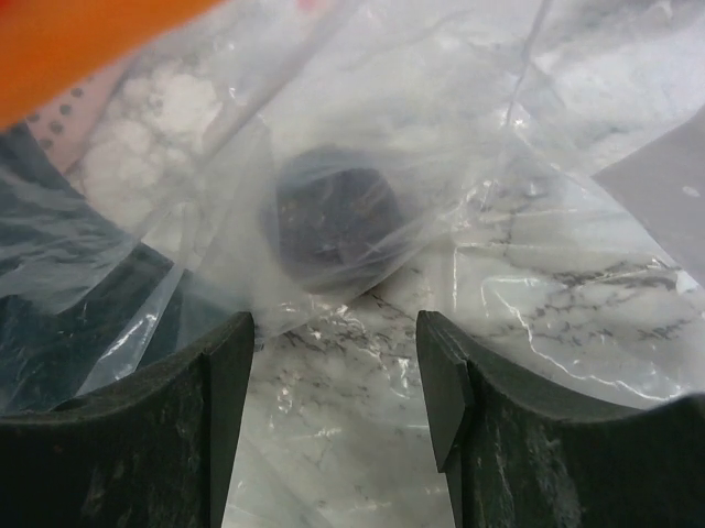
closer one? point column 175, row 97 / point column 643, row 256
Answer:
Point column 643, row 256.
What distance is point column 257, row 209 from the camera at? [mm] No need to be exact.
Answer:
About 216 millimetres.
Depth check: which is nearer the camera, point column 640, row 350 or point column 9, row 118?
Answer:
Point column 640, row 350.
I'm trying to tell which is farther from the camera, point column 567, row 275 or point column 310, row 295.
Answer:
Point column 310, row 295.
Calculate the distance from point column 9, row 118 to point column 175, row 97. [mm] No need to be exact.
Answer:
About 149 millimetres.
